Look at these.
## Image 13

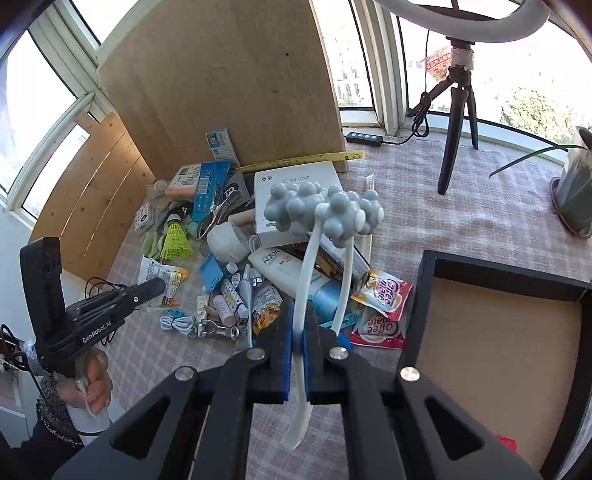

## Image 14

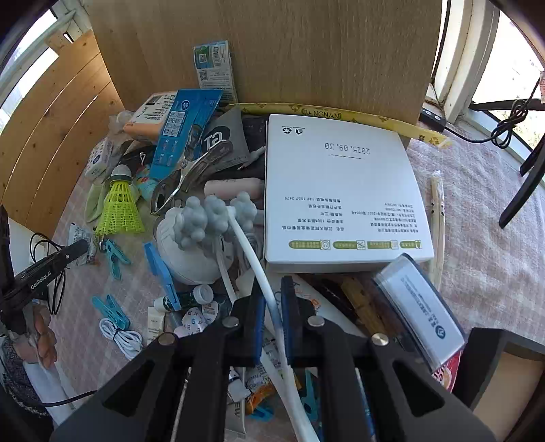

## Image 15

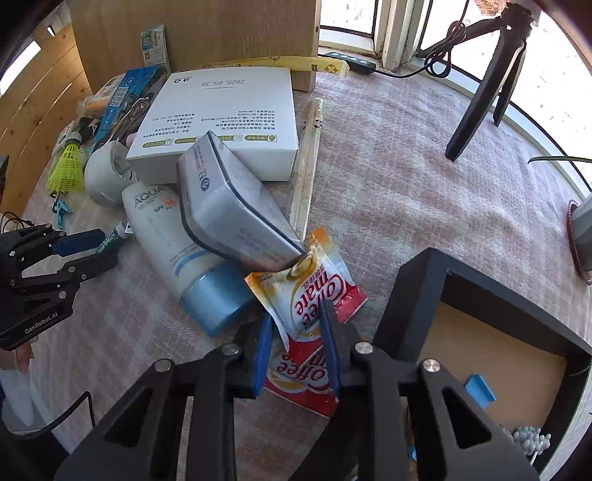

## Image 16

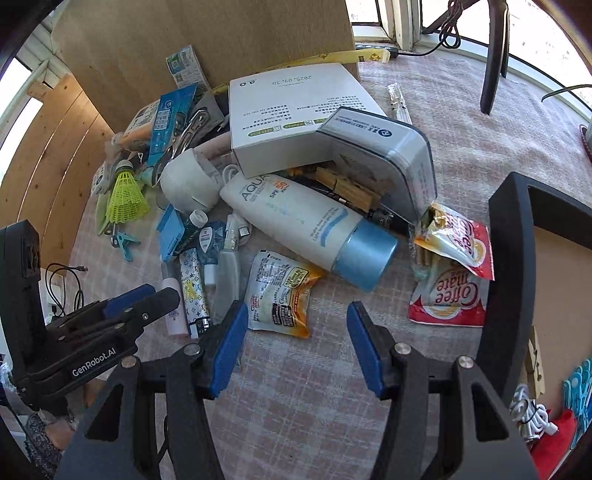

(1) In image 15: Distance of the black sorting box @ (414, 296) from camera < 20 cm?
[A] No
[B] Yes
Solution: [B] Yes
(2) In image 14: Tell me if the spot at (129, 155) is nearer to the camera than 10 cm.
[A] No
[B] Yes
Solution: [A] No
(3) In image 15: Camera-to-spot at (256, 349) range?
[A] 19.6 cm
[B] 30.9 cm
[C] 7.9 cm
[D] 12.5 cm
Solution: [C] 7.9 cm
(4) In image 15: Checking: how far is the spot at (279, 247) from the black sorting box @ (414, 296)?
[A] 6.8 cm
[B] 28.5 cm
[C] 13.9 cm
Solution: [A] 6.8 cm
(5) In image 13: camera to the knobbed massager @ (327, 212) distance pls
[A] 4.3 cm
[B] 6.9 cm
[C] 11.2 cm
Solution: [C] 11.2 cm
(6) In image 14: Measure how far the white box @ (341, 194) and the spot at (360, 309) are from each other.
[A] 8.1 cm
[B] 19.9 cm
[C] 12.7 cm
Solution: [A] 8.1 cm
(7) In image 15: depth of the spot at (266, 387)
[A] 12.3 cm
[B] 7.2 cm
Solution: [A] 12.3 cm
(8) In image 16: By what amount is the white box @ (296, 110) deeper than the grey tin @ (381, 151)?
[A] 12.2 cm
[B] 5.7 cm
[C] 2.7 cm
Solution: [B] 5.7 cm
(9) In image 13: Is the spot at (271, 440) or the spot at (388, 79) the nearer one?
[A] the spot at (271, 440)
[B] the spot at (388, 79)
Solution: [A] the spot at (271, 440)
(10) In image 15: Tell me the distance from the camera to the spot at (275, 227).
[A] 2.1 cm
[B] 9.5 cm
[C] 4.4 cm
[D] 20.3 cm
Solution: [B] 9.5 cm
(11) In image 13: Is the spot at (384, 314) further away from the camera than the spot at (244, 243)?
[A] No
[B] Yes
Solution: [A] No
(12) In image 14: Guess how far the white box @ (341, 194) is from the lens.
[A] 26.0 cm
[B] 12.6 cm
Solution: [B] 12.6 cm
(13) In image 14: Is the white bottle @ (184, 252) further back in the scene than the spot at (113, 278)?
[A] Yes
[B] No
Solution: [B] No
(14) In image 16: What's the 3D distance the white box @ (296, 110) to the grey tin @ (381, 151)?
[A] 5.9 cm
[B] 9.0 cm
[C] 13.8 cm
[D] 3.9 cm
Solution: [B] 9.0 cm
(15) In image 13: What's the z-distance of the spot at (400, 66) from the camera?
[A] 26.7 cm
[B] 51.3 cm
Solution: [A] 26.7 cm
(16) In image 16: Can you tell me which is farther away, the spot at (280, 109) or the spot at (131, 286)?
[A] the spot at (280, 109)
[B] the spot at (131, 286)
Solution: [B] the spot at (131, 286)
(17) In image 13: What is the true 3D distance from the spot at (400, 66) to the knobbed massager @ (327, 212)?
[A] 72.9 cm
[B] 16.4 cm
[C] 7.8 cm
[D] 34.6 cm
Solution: [D] 34.6 cm
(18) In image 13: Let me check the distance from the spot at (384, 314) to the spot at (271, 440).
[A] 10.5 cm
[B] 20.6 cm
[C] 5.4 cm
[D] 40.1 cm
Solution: [B] 20.6 cm
